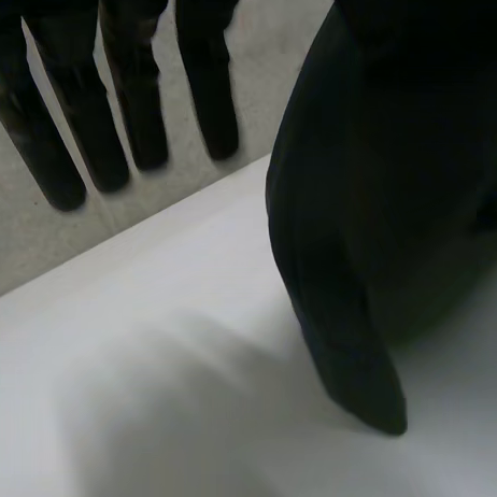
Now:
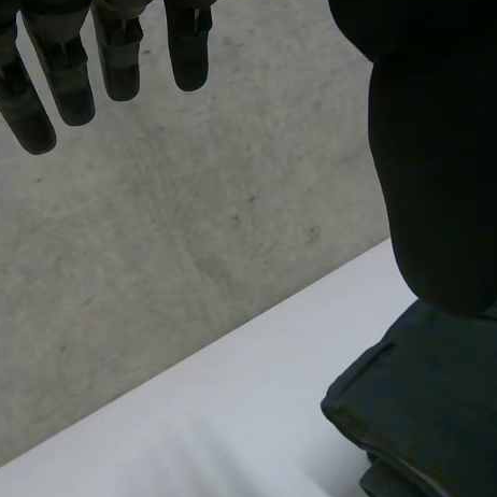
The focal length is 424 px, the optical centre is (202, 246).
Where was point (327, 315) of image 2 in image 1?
[223, 202]
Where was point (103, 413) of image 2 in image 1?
out of view
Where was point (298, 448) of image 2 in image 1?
[175, 308]
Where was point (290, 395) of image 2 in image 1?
[175, 267]
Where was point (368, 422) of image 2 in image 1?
moved
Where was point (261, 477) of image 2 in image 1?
[135, 338]
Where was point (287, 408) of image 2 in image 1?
[170, 278]
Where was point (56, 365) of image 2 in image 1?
out of view
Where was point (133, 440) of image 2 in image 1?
[9, 329]
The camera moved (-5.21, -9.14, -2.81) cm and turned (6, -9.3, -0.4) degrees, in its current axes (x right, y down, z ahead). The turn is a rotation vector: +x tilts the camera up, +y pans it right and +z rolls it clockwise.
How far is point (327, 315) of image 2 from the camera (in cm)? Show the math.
Same point in image 1: (223, 202)
Lens distortion: small
Without the rotation = (223, 202) rotated by (-6, 9.3, 0.4) degrees = (293, 247)
Parallax in y = 247 - 315 = -68 px
Pixels from centre = 247 - 246 = 1 px
Depth = (focal length * move down - pixels from centre * move ahead) / parallax = (424 * (-9.14) - 1 * (-2.81)) / (-68) = (-3875.36 - (-2.81)) / (-68) = -3872.55 / (-68) = 56.9 cm
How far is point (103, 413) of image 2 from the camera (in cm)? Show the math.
Same point in image 1: out of view, so can't triangulate
Estimated depth ~ 56.7 cm
